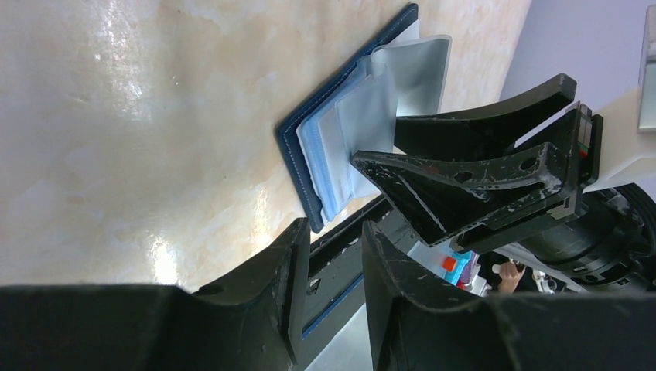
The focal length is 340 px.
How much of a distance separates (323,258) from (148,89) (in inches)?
8.12

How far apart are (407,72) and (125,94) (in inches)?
7.51

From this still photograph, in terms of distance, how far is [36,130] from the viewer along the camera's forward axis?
9.6 centimetres

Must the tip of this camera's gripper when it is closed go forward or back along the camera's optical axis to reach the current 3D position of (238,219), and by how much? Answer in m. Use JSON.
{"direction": "forward", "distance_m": 0.032}

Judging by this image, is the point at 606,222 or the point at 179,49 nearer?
the point at 179,49

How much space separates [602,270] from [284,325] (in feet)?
0.624

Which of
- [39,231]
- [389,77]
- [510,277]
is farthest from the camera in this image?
[510,277]

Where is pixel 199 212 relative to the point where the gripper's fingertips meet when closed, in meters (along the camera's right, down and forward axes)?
(-0.063, -0.007, 0.008)

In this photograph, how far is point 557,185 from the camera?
0.144 meters

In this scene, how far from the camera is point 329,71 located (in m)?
0.198

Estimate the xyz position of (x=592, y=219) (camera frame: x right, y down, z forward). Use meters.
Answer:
(0.140, 0.018, 0.179)

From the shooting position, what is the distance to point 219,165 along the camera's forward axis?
0.511ft

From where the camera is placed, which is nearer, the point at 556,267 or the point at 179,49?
the point at 179,49

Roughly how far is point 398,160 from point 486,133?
0.061 meters

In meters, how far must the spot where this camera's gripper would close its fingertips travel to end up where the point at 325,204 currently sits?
0.085

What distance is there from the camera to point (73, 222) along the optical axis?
11.3 centimetres

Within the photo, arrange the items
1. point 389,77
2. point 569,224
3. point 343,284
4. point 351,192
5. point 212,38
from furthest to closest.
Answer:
point 343,284 > point 351,192 > point 389,77 > point 569,224 > point 212,38

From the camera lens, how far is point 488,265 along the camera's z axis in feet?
4.833

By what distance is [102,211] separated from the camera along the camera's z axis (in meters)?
0.120

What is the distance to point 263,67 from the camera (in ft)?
0.512

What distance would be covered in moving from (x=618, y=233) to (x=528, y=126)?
0.075 metres

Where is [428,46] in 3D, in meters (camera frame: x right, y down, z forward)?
(0.068, -0.100, 0.239)

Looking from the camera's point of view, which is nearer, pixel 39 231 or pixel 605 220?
pixel 39 231

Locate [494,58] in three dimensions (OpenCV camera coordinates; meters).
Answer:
(0.257, -0.203, 0.528)

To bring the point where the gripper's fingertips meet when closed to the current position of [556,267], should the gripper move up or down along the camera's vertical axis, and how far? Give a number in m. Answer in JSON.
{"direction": "down", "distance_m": 0.030}

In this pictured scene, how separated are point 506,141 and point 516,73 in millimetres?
600

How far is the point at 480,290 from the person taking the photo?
1410mm
